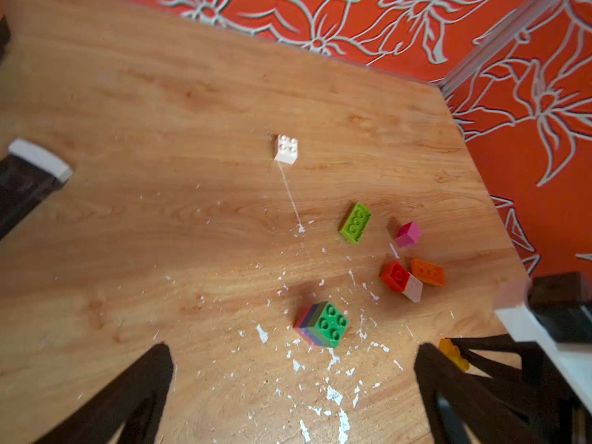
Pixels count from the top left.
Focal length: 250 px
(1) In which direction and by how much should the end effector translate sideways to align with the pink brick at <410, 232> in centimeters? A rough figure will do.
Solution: right by 19 cm
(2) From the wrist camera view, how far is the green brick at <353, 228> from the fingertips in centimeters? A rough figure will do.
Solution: around 31 cm
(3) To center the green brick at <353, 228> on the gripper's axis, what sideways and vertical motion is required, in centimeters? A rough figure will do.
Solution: right by 10 cm, then down by 10 cm
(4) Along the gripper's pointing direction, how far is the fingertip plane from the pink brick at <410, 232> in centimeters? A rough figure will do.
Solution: around 29 cm
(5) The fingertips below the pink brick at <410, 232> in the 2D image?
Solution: yes
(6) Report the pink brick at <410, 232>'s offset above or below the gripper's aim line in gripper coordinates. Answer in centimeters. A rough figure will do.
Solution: down by 12 cm
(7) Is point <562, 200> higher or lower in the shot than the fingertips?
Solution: higher
